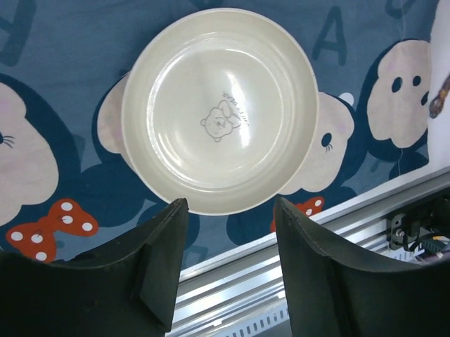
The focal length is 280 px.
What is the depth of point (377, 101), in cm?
34.3
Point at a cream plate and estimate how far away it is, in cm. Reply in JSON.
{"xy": [219, 109], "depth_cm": 28.0}
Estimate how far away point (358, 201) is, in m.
0.393
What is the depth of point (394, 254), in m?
0.458
